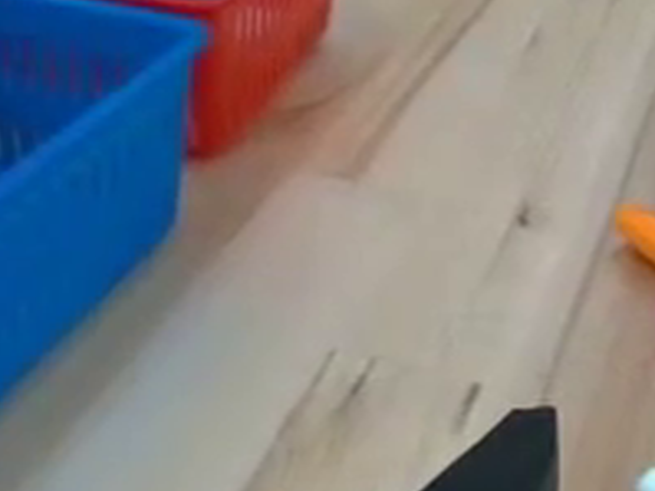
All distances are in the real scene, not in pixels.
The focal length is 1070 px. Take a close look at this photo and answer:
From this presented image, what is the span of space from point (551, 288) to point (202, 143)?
11.8 cm

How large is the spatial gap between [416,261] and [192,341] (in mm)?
62

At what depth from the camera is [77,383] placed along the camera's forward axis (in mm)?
265

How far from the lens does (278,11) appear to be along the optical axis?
34.2 cm

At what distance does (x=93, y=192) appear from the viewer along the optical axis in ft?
0.859

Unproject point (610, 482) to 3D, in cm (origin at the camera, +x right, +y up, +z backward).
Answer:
(6.1, -5.2, -22.5)

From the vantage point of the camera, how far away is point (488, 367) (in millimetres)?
258

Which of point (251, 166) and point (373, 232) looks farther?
point (251, 166)

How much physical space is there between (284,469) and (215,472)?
1.4 cm

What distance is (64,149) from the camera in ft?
0.794

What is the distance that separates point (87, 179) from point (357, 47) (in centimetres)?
16.3

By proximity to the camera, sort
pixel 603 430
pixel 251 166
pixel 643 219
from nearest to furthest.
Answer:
1. pixel 603 430
2. pixel 643 219
3. pixel 251 166

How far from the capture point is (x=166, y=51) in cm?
28.4

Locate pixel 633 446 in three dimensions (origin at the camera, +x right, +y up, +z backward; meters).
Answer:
(0.069, -0.046, -0.232)

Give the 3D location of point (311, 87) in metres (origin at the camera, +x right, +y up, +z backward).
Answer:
(-0.004, 0.053, -0.374)

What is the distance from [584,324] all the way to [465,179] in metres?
0.073

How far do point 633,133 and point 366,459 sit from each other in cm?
16.1

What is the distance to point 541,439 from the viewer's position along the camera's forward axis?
93 mm

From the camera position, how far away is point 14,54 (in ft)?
1.013

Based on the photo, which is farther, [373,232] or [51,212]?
[373,232]

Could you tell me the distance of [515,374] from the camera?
0.835 ft

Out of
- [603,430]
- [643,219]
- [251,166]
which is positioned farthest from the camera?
[251,166]
